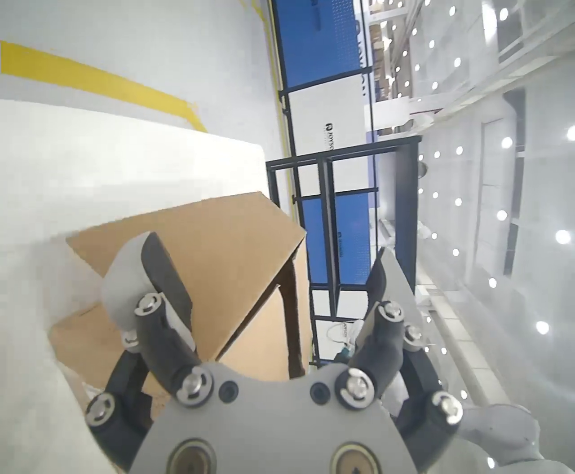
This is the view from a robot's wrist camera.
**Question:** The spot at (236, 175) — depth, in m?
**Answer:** 0.47 meters

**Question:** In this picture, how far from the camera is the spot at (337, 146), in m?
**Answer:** 2.69 meters

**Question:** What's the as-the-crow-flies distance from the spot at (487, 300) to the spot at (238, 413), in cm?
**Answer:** 702 centimeters

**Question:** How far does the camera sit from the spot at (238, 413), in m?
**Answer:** 0.05 meters

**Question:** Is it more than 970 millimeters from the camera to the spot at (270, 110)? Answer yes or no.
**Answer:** yes

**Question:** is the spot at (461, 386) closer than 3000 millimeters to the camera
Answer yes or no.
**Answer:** no

